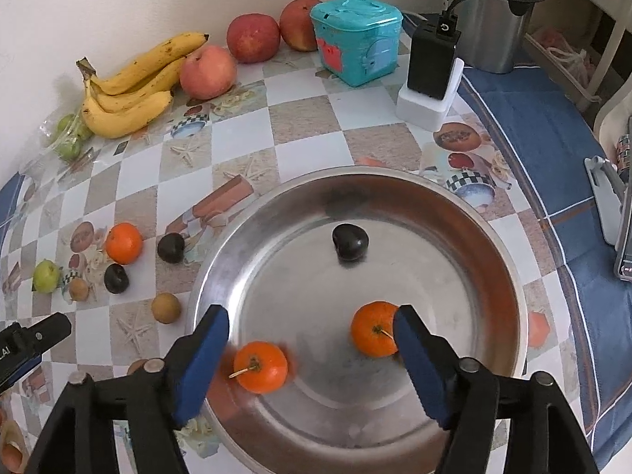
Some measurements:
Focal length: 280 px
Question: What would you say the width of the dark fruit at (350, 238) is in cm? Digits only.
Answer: 2.5

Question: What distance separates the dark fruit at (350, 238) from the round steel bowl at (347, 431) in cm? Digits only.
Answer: 14.1

